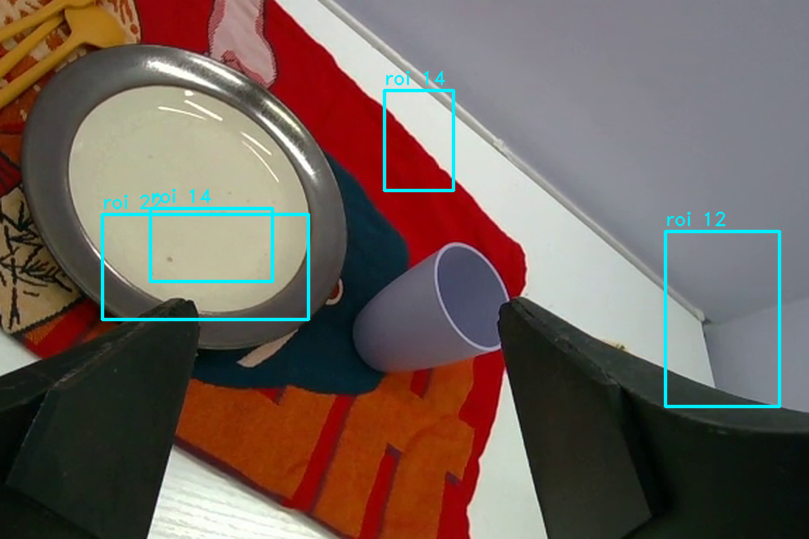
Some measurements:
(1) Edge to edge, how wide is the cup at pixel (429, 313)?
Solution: I'd say 7.0 centimetres.
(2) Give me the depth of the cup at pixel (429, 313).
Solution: Its depth is about 35.7 centimetres.
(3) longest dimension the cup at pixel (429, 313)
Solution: That's around 11.7 centimetres.
